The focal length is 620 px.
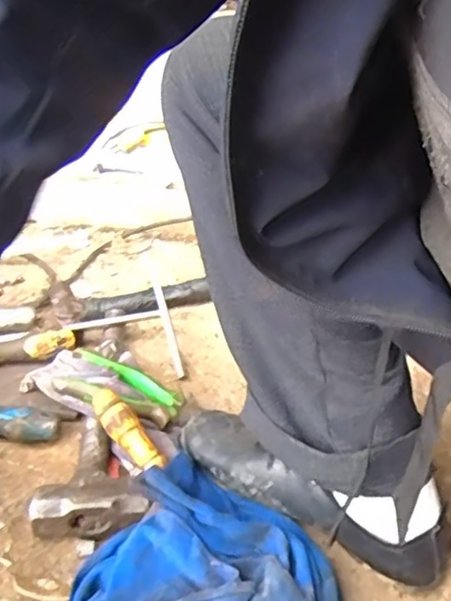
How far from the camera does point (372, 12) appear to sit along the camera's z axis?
0.535ft

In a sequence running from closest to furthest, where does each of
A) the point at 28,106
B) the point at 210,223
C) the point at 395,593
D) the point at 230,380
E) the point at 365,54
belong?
the point at 365,54 < the point at 28,106 < the point at 210,223 < the point at 395,593 < the point at 230,380

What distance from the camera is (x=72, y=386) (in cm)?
66.2

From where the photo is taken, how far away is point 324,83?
18.5cm

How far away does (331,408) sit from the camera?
1.705 feet

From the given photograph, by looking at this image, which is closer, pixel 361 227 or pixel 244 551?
pixel 361 227

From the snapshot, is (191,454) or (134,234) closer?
(191,454)

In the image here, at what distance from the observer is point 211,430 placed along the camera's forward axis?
644 mm

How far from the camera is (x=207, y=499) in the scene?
1.976 feet

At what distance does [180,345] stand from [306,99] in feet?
2.09

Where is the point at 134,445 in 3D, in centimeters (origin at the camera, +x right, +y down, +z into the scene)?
(-8.6, 13.5, 61.4)

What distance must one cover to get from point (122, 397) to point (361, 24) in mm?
536

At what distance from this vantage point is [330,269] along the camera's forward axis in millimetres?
297

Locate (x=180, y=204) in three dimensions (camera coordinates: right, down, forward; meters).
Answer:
(-0.072, -0.154, 0.985)

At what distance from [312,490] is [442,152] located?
423mm

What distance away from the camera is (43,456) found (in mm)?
661

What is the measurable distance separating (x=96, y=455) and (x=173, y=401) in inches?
3.87

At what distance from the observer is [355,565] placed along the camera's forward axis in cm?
58.7

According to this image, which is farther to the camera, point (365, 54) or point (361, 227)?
point (361, 227)

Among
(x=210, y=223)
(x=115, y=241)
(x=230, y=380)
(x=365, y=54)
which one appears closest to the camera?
(x=365, y=54)

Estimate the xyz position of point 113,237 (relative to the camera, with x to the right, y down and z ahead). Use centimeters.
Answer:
(-17.4, -10.0, 97.5)

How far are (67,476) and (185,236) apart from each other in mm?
469

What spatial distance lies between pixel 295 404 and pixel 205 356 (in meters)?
0.28
